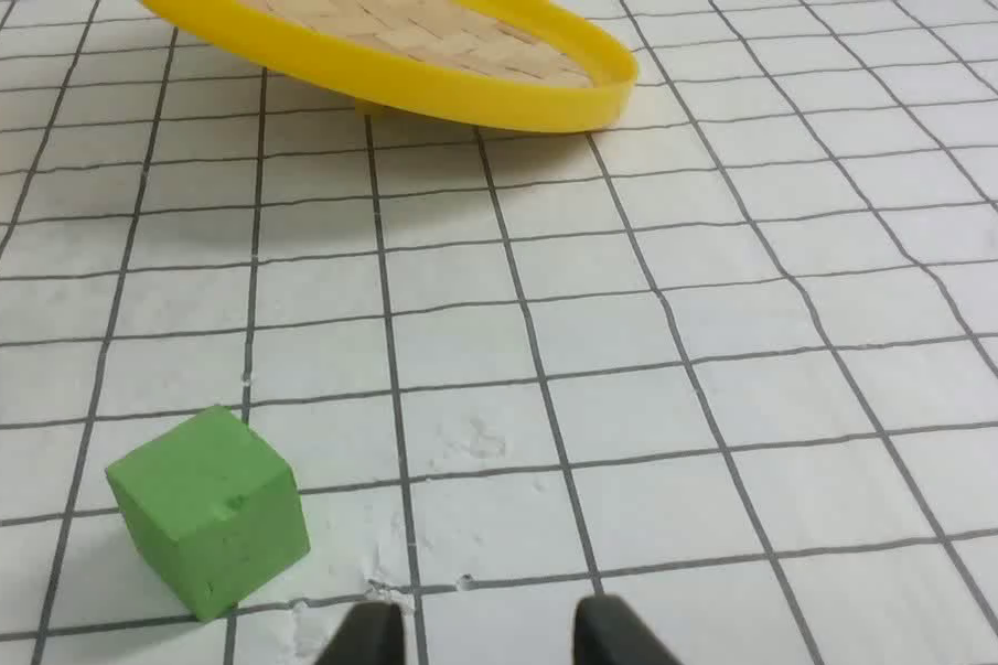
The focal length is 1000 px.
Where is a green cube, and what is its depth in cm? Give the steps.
Location: (202, 483)
Opposite edges: (166, 433), (262, 584)
Apparent size = sqrt((262 - 166)**2 + (584 - 433)**2) = 179 px
Real size ~ 4.6 cm
Depth = focal length * real size / apparent size = 1000 * 4.6 / 179 = 25.7 cm
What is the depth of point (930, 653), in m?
0.241
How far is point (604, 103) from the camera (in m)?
0.379
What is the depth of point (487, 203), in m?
0.400
